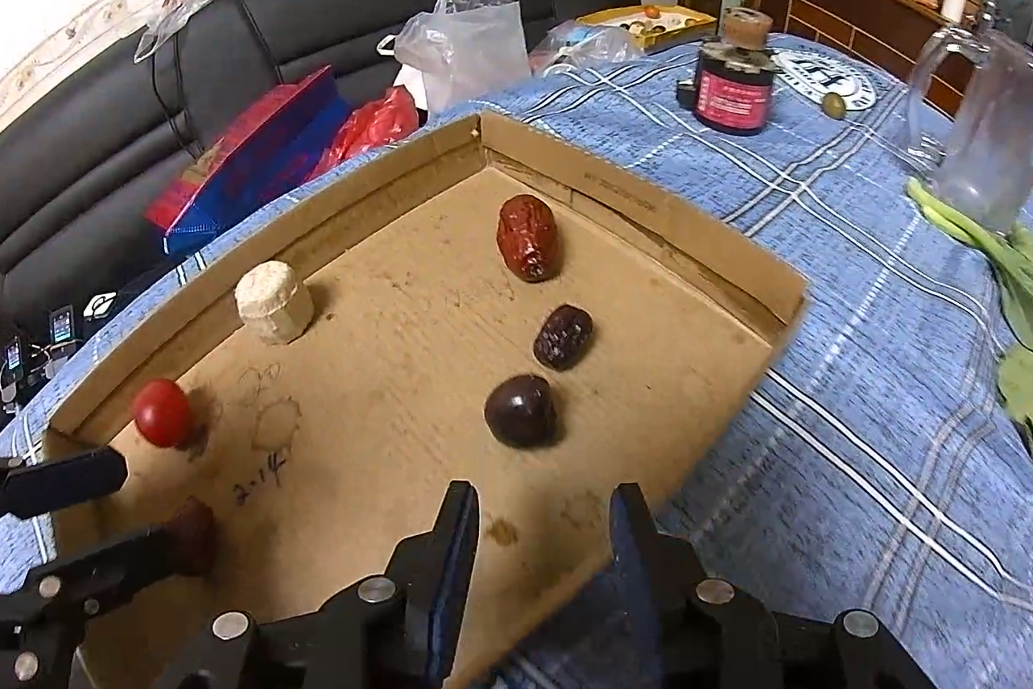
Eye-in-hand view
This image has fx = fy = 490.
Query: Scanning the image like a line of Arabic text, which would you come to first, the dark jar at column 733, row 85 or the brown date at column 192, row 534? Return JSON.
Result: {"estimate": "the dark jar"}
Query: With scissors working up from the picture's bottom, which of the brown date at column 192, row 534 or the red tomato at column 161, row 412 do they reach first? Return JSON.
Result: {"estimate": "the brown date"}
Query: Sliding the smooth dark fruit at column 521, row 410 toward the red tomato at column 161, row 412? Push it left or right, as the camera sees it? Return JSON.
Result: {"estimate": "left"}
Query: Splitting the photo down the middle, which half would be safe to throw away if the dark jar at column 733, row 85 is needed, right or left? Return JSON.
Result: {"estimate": "left"}
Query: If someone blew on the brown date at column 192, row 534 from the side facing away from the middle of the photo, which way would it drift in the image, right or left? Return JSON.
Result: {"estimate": "right"}
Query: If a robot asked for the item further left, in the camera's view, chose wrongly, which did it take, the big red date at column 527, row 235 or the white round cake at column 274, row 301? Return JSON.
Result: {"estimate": "the big red date"}
